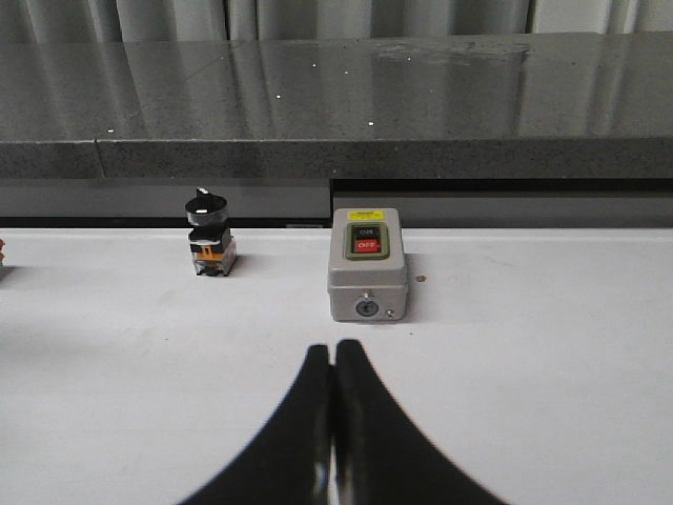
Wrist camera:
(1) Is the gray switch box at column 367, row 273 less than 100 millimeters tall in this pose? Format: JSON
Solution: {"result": true}
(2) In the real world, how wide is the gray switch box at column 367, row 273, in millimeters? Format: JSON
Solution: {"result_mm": 54}
